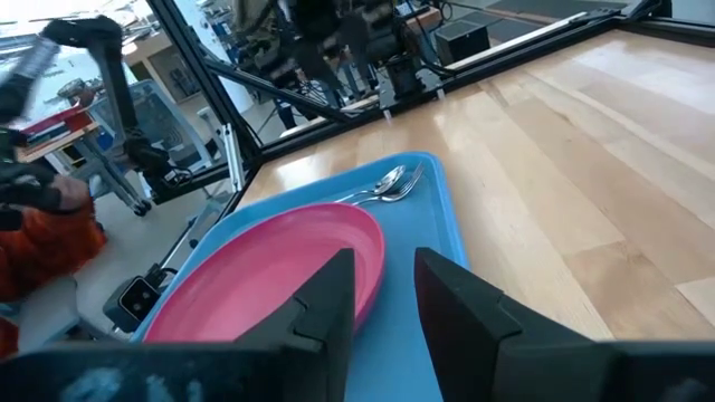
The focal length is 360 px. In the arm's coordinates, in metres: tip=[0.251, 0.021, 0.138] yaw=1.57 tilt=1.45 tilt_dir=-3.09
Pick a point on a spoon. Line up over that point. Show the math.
Spoon: pixel (388, 180)
Spot straight below the gripper: below the image
Error right in the image ≈ -0.025 m
Error up in the image ≈ 0.348 m
Image right, in the arm's axes = (cos(yaw), sin(yaw)) = (cos(1.57), sin(1.57)) = (0.001, 1.000)
Image up, in the arm's axes = (-sin(yaw), cos(yaw)) = (-1.000, 0.001)
Move = error right × image right + error up × image up = -0.025 × (0.001, 1.000) + 0.348 × (-1.000, 0.001) = (-0.348, -0.025) m
Target = tip + move = (0.251, 0.021) + (-0.348, -0.025) = (-0.097, -0.004) m
Distance to move = √((-0.348)² + (-0.025)²) = 0.349 m
Already lined up (within 0.02 m)? 0.349 ≥ 0.02, so no
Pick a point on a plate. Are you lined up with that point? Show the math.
Plate: pixel (257, 269)
Spot straight below the gripper: below the image
Error right in the image ≈ -0.196 m
Error up in the image ≈ 0.245 m
Image right, in the arm's axes = (cos(yaw), sin(yaw)) = (cos(1.57), sin(1.57)) = (0.001, 1.000)
Image up, in the arm's axes = (-sin(yaw), cos(yaw)) = (-1.000, 0.001)
Move = error right × image right + error up × image up = -0.196 × (0.001, 1.000) + 0.245 × (-1.000, 0.001) = (-0.245, -0.196) m
Target = tip + move = (0.251, 0.021) + (-0.245, -0.196) = (0.006, -0.175) m
Distance to move = √((-0.245)² + (-0.196)²) = 0.314 m
Lined up (within 0.02 m)? 0.314 ≥ 0.02, so no
